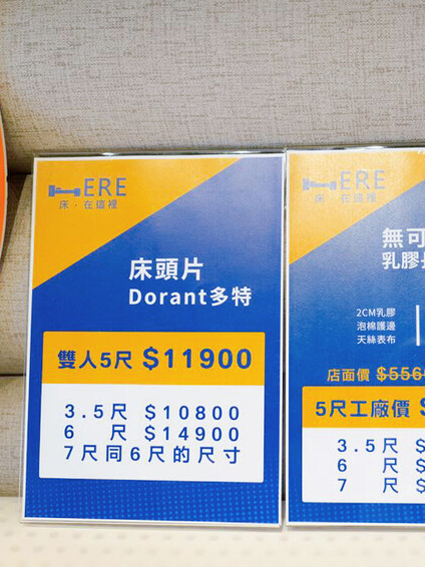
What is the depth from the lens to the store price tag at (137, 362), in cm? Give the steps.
Edges: (151, 155), (151, 523)
True span across the line of sight: about 30.1 cm
Span in pixels = 523 - 155 = 368 px
Focal length: about 950 px
Depth = focal length * true span / span in pixels = 950 * 30.1 / 368 = 77.7 cm
